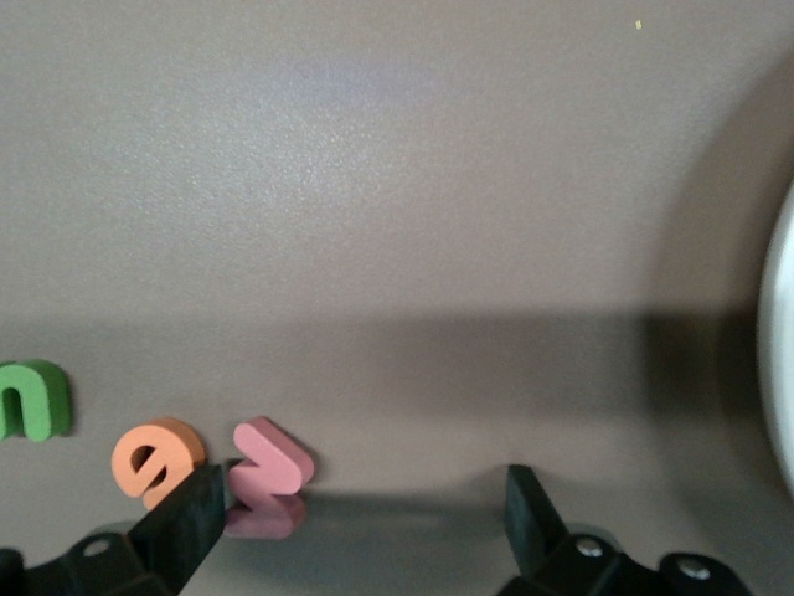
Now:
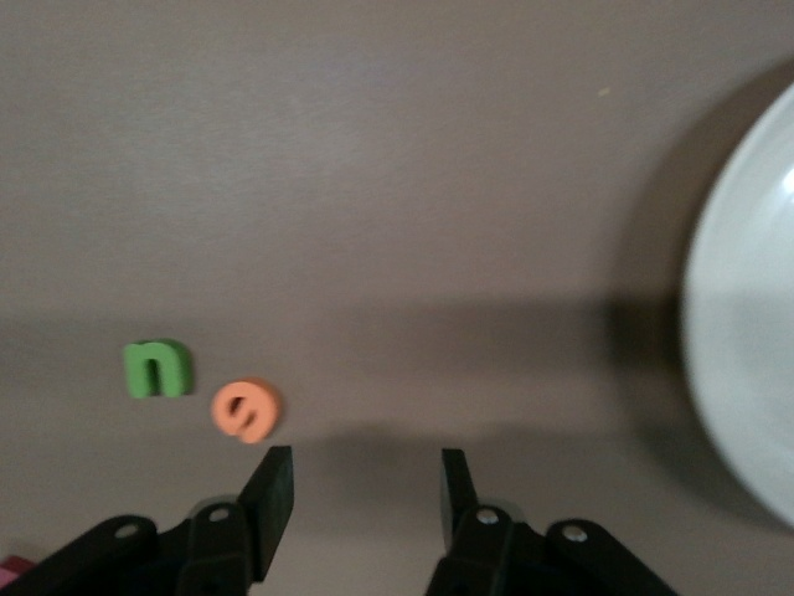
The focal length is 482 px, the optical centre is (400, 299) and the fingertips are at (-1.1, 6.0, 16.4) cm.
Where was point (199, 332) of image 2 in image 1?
[86, 352]
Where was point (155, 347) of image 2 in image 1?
[17, 371]
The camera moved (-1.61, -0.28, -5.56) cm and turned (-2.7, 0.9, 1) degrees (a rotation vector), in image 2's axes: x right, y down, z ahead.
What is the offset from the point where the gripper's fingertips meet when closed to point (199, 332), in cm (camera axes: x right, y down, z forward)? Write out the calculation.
In image 1: (86, 352)
Lens distortion: small
With the camera's turn undone = (86, 352) rotated by (2.7, -0.9, -1) degrees = (77, 335)
Disparity in x = 77 - 199 = -122 px
Pixels from centre = 77 - 400 = -323 px
Depth = (focal length * move right - pixels from centre * move ahead) / disparity = (482 * (-1.61) - (-323) * (-5.56)) / (-122) = (-776.02 - 1795.88) / (-122) = -2571.9 / (-122) = 21.1 cm
Right of the camera = (x - centre x) * depth / focal length = (199 - 400) * 21.1 / 482 = -8.8 cm
Down from the camera = (y - centre y) * depth / focal length = (332 - 299) * 21.1 / 482 = 1.4 cm
From the fingertips = (right, down, depth) - fingertips = (-8.8, 1.4, 21.1) - (-1.1, 6.0, 16.4) = (-7.7, -4.6, 4.7) cm
Is that point where the fingertips would close? no
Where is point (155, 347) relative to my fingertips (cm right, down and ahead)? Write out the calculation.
In image 1: (17, 371)
Lens distortion: small
With the camera's turn undone = (17, 371) rotated by (2.7, -0.9, -1) degrees = (8, 355)
Disparity in x = 8 - 155 = -147 px
Pixels from centre = 8 - 400 = -392 px
Depth = (focal length * move right - pixels from centre * move ahead) / disparity = (482 * (-1.61) - (-392) * (-5.56)) / (-147) = (-776.02 - 2179.52) / (-147) = -2955.54 / (-147) = 20.1 cm
Right of the camera = (x - centre x) * depth / focal length = (155 - 400) * 20.1 / 482 = -10.2 cm
Down from the camera = (y - centre y) * depth / focal length = (347 - 299) * 20.1 / 482 = 2.0 cm
From the fingertips = (right, down, depth) - fingertips = (-10.2, 2.0, 20.1) - (-1.1, 6.0, 16.4) = (-9.1, -4.0, 3.7) cm
Is that point where the fingertips would close? no
